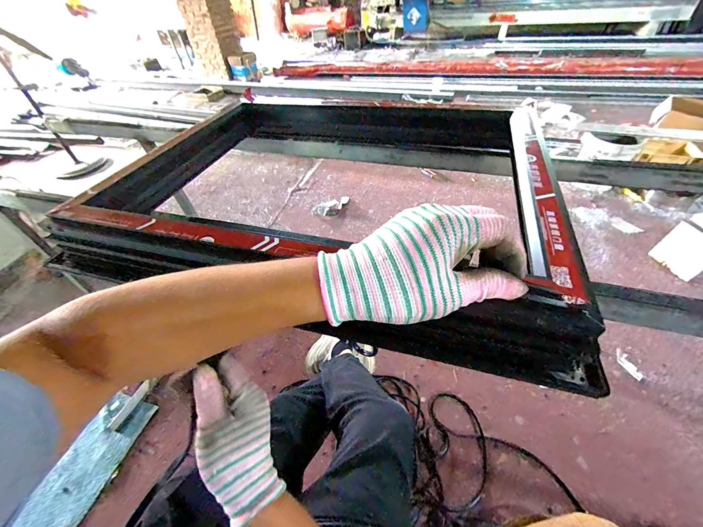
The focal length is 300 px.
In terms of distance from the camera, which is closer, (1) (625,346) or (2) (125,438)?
(2) (125,438)

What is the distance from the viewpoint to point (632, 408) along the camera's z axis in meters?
1.085

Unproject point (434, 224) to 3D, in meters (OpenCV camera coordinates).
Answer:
(0.054, -0.025, 0.197)

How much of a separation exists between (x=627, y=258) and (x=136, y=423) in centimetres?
244.6

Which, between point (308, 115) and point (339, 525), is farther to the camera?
point (308, 115)

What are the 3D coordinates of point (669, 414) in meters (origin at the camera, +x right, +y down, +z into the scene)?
(1.134, 0.539, 1.070)

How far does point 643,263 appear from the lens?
1.589 m

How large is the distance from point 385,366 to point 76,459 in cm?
119.4

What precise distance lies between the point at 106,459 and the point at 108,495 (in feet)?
0.423

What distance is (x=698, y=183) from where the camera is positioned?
528mm

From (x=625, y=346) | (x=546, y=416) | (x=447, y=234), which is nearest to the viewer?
(x=447, y=234)

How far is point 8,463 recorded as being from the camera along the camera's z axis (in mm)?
201

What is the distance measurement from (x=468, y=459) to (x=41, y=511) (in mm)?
1409

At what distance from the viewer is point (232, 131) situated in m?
0.695

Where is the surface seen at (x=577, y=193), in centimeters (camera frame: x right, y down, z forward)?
(160.0, -49.7, 212.5)

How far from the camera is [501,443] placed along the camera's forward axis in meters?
1.026

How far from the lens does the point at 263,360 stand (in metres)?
1.239

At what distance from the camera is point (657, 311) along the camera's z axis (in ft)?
1.140

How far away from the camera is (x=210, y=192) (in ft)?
8.264

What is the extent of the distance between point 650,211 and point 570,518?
1.957 meters

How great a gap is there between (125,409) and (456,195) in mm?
2215

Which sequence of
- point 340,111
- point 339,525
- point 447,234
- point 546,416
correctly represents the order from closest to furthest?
1. point 447,234
2. point 339,525
3. point 340,111
4. point 546,416

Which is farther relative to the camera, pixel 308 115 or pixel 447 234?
pixel 308 115
